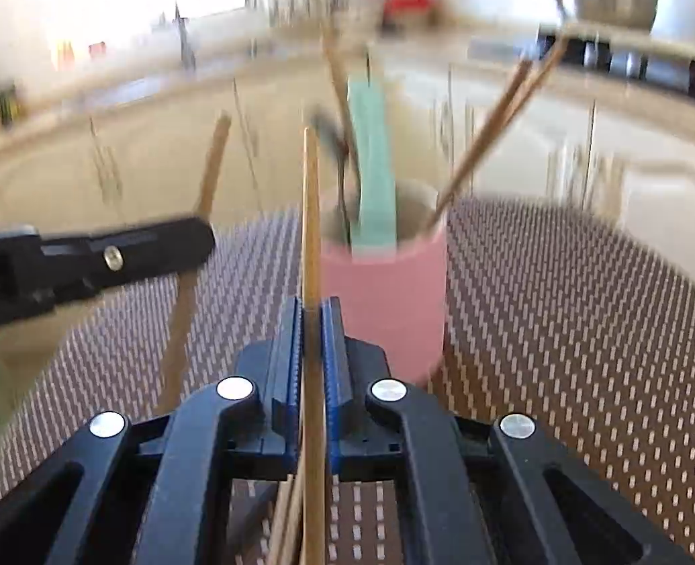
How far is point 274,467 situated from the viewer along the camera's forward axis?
0.239 feet

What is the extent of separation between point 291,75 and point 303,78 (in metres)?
0.039

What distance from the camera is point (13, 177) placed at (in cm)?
89.4

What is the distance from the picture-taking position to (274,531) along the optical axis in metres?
0.201

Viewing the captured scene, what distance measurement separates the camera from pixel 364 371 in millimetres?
95

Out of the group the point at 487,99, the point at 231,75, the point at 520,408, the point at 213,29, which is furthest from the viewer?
the point at 213,29

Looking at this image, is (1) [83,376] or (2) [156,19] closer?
(1) [83,376]

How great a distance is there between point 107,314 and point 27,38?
5.161 ft

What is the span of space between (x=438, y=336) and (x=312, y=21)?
68.69 inches

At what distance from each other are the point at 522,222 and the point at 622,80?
45.8 cm

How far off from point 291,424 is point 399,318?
0.170m

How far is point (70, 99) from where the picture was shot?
50.69 inches

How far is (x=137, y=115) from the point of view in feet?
3.217

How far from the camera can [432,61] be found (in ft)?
3.072

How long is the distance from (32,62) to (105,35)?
342mm

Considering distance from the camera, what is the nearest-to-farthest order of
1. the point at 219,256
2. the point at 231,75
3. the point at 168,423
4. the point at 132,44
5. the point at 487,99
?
1. the point at 168,423
2. the point at 219,256
3. the point at 487,99
4. the point at 231,75
5. the point at 132,44

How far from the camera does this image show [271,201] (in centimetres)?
131.8

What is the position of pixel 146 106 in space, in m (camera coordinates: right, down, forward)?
(-0.560, -0.474, 0.978)

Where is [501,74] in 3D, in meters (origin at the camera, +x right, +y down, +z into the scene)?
(0.339, -0.424, 0.756)

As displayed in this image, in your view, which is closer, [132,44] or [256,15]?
[132,44]

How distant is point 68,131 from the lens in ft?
2.984

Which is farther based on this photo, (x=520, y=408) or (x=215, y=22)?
(x=215, y=22)

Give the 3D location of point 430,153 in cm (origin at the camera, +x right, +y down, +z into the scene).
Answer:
(24.1, -36.2, 113.2)
